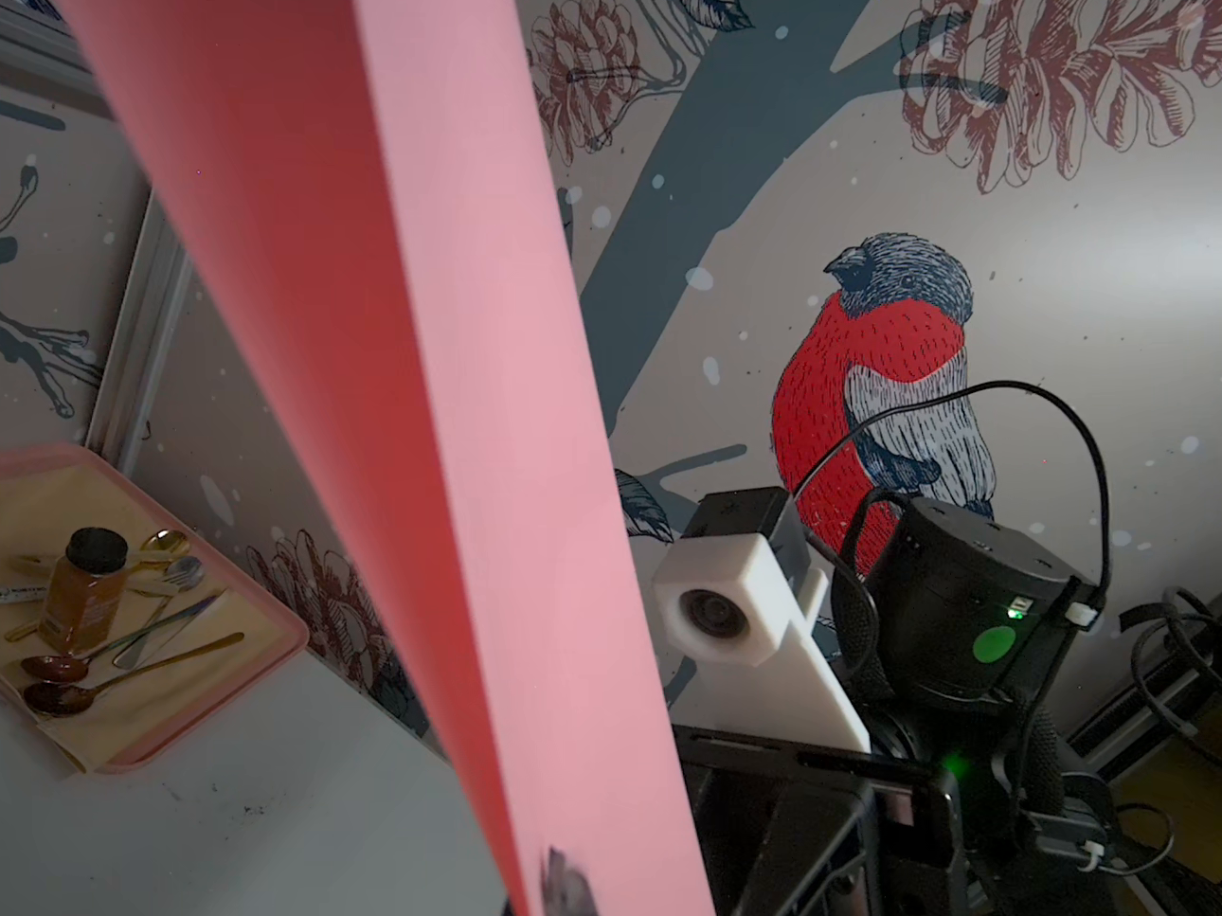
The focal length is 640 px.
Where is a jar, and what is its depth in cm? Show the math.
Location: (88, 580)
Edges: (64, 654), (105, 529)
Size in the image = sqrt((105 - 64)^2 + (654 - 529)^2) = 132 px
Physical size: about 11.2 cm
Distance = focal length * physical size / size in the image = 640 * 11.2 / 132 = 54.3 cm
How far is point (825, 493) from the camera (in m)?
0.59
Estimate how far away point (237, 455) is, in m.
0.77
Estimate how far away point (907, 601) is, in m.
0.25
